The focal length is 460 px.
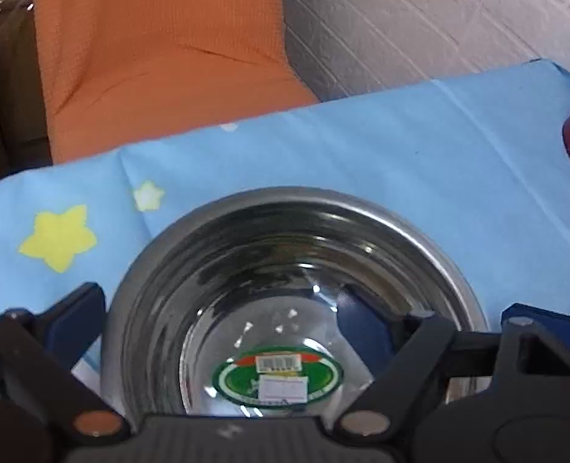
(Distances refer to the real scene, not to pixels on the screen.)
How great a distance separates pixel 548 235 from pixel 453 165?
0.283 feet

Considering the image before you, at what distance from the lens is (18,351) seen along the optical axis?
76mm

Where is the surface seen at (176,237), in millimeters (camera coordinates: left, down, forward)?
(39, 2, 160)

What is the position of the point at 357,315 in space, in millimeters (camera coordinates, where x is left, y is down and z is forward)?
(-22, 25, 132)

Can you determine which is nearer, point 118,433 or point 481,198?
point 118,433

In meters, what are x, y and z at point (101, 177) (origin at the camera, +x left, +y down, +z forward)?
(0.095, -0.027, 0.222)

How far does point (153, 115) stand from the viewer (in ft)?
1.92

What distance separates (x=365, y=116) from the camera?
296mm

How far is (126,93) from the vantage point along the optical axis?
59.1 centimetres

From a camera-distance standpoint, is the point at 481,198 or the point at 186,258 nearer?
the point at 186,258

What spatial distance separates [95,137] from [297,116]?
0.37 meters

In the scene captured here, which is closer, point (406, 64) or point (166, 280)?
point (166, 280)

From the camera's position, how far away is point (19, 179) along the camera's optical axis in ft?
0.68

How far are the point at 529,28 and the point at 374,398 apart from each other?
531mm

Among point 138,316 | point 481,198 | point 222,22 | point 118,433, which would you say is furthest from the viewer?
point 222,22

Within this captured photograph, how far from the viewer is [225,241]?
0.560 feet

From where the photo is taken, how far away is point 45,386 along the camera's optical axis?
0.07m

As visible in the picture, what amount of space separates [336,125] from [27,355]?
9.56 inches

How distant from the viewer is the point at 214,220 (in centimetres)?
16.8

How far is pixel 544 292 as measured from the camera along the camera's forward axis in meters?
0.25

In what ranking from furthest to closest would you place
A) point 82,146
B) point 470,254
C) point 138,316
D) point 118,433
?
point 82,146 → point 470,254 → point 138,316 → point 118,433

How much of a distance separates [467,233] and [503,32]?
1.189 feet

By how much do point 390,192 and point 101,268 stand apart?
16.6 cm
